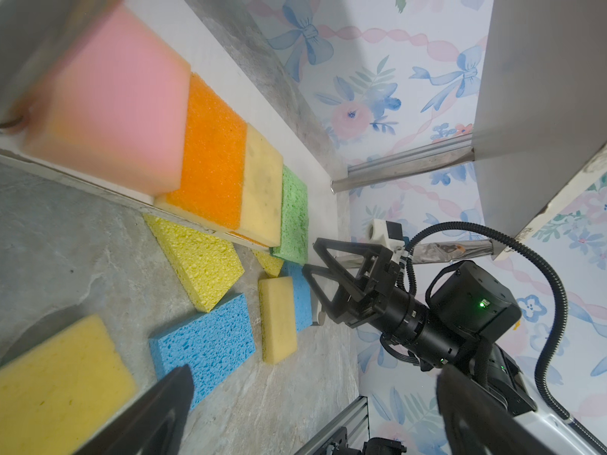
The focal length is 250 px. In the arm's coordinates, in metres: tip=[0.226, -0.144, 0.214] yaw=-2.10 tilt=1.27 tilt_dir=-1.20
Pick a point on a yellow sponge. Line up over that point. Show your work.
Yellow sponge: pixel (40, 405)
Where the gripper would land: (70, 360)
Gap right in the image ~ -0.008 m
Gap up in the image ~ -0.022 m
Image right, in the arm's axes = (cos(yaw), sin(yaw)) = (cos(-2.10), sin(-2.10)) = (-0.505, -0.863)
Image up, in the arm's axes = (-sin(yaw), cos(yaw)) = (0.863, -0.505)
Move = gap right * image right + gap up * image up = -0.008 * (-0.505, -0.863) + (-0.022) * (0.863, -0.505) = (-0.015, 0.018) m
Goal = tip + move = (0.226, -0.144) + (-0.015, 0.018) = (0.211, -0.126) m
Length of the move = sqrt((-0.015)**2 + 0.018**2) = 0.023 m
Already lined up (within 0.02 m)? 0.023 >= 0.02, so no
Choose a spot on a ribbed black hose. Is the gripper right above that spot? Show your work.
Ribbed black hose: pixel (563, 414)
Where the gripper would land: (70, 360)
Gap right in the image ~ 0.347 m
Gap up in the image ~ -0.066 m
Image right, in the arm's axes = (cos(yaw), sin(yaw)) = (cos(-2.10), sin(-2.10)) = (-0.505, -0.863)
Image up, in the arm's axes = (-sin(yaw), cos(yaw)) = (0.863, -0.505)
Move = gap right * image right + gap up * image up = 0.347 * (-0.505, -0.863) + (-0.066) * (0.863, -0.505) = (-0.232, -0.266) m
Goal = tip + move = (0.226, -0.144) + (-0.232, -0.266) = (-0.006, -0.410) m
Length of the move = sqrt((-0.232)**2 + (-0.266)**2) = 0.353 m
Lined up (within 0.02 m)? 0.353 >= 0.02, so no
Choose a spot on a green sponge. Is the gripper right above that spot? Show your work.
Green sponge: pixel (290, 250)
Where the gripper would land: (70, 360)
Gap right in the image ~ 0.172 m
Gap up in the image ~ 0.111 m
Image right, in the arm's axes = (cos(yaw), sin(yaw)) = (cos(-2.10), sin(-2.10)) = (-0.505, -0.863)
Image up, in the arm's axes = (-sin(yaw), cos(yaw)) = (0.863, -0.505)
Move = gap right * image right + gap up * image up = 0.172 * (-0.505, -0.863) + 0.111 * (0.863, -0.505) = (0.009, -0.204) m
Goal = tip + move = (0.226, -0.144) + (0.009, -0.204) = (0.235, -0.348) m
Length of the move = sqrt(0.009**2 + (-0.204)**2) = 0.204 m
Lined up (within 0.02 m)? 0.204 >= 0.02, so no
